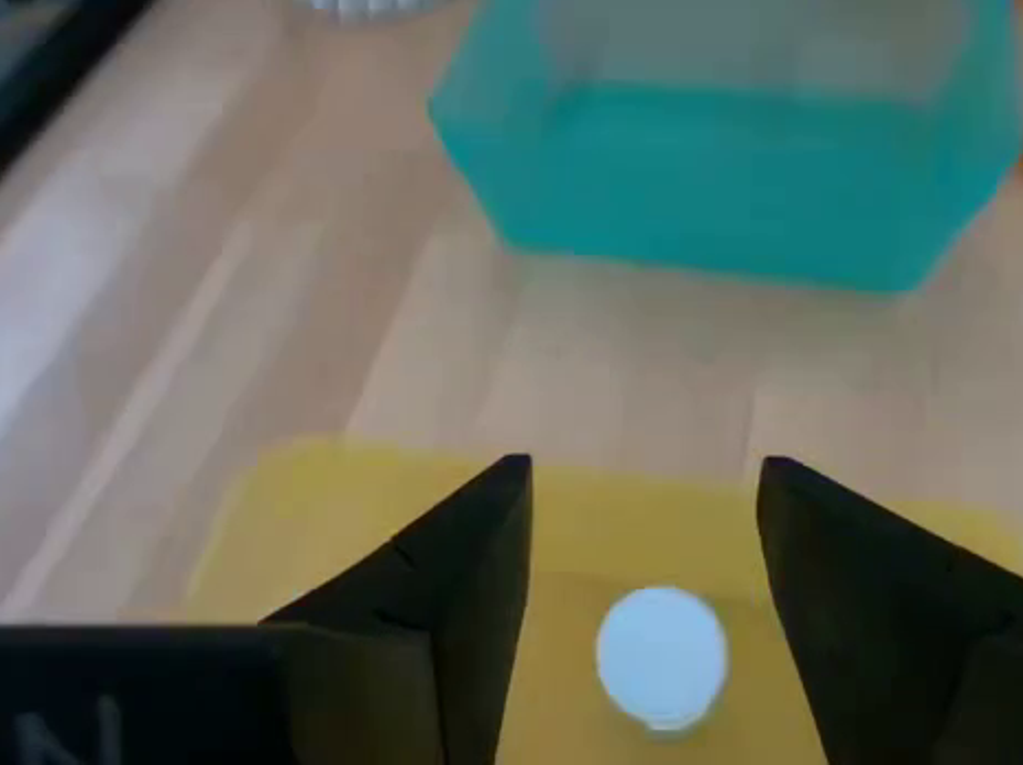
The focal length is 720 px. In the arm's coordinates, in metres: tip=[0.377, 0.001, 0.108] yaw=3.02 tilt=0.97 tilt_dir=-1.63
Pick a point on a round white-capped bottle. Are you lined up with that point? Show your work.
Round white-capped bottle: pixel (661, 653)
Going straight down, the gripper lands at: (650, 603)
Gap right in the picture ≈ 0.002 m
Gap up in the picture ≈ -0.010 m
Picture right, in the arm's axes = (cos(yaw), sin(yaw)) = (cos(3.02), sin(3.02)) = (-0.993, 0.121)
Picture up, in the arm's axes = (-sin(yaw), cos(yaw)) = (-0.121, -0.993)
Move = gap right * picture right + gap up * picture up = 0.002 * (-0.993, 0.121) + (-0.010) * (-0.121, -0.993) = (-0.001, 0.010) m
New position = tip + move = (0.377, 0.001) + (-0.001, 0.010) = (0.376, 0.011) m
Length of the move = sqrt((-0.001)^2 + 0.010^2) = 0.010 m
Lined up (within 0.02 m)? 0.010 < 0.02, so yes
